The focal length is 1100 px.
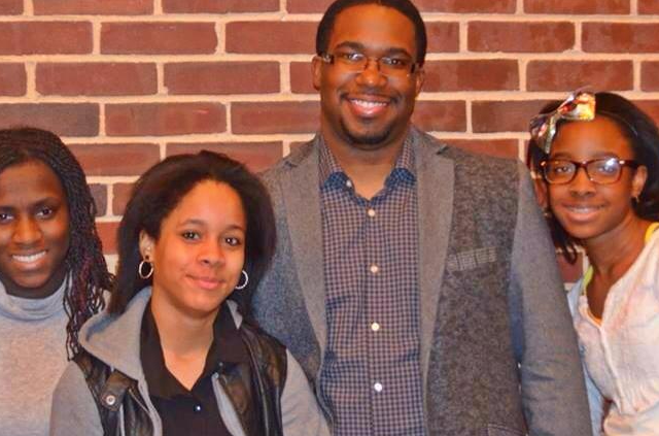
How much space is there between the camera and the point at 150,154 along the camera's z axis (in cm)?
271

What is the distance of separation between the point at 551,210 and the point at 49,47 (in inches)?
49.2

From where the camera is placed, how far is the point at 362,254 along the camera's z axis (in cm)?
232

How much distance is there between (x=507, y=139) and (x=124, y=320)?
114 centimetres

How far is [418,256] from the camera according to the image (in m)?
2.29

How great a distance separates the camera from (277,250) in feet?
7.62

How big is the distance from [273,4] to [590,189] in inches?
36.2

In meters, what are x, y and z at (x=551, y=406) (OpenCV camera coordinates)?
(0.46, 0.39, 2.27)

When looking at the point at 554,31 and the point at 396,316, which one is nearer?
the point at 396,316

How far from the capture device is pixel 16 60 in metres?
2.65

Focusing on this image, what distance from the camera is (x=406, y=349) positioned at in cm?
226

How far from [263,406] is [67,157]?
68 cm

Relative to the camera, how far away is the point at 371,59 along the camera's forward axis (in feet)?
7.62

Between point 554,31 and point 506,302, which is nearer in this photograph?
point 506,302

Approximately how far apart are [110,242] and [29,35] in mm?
536

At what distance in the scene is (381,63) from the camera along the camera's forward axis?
2317 mm

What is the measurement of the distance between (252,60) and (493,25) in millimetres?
614

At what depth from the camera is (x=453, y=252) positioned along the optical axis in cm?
228

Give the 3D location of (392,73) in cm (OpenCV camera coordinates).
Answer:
(13, -30, 231)

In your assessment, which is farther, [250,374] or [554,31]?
[554,31]

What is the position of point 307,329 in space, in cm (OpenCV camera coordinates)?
(-5, 23, 227)
